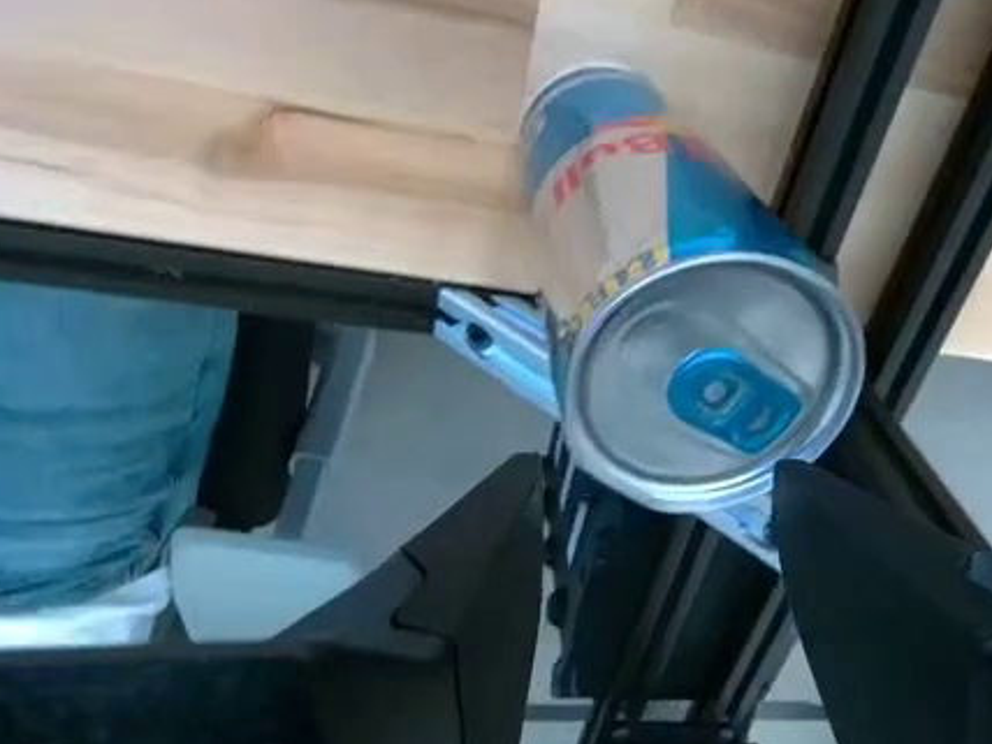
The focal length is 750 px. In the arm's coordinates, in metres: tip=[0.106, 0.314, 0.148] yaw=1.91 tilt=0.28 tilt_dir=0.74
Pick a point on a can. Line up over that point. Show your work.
Can: at (703, 332)
Where the gripper would land: (654, 390)
Offset right in the image ~ 0.009 m
Offset up in the image ~ 0.010 m
Image right, in the arm's axes = (cos(yaw), sin(yaw)) = (cos(1.91), sin(1.91)) = (-0.333, 0.943)
Image up, in the arm's axes = (-sin(yaw), cos(yaw)) = (-0.943, -0.333)
Move = offset right * image right + offset up * image up = 0.009 * (-0.333, 0.943) + 0.010 * (-0.943, -0.333) = (-0.012, 0.005) m
Target = tip + move = (0.106, 0.314) + (-0.012, 0.005) = (0.094, 0.319) m
Distance to move = sqrt((-0.012)**2 + 0.005**2) = 0.013 m
Lined up before the move (within 0.02 m)? 0.013 < 0.02, so yes
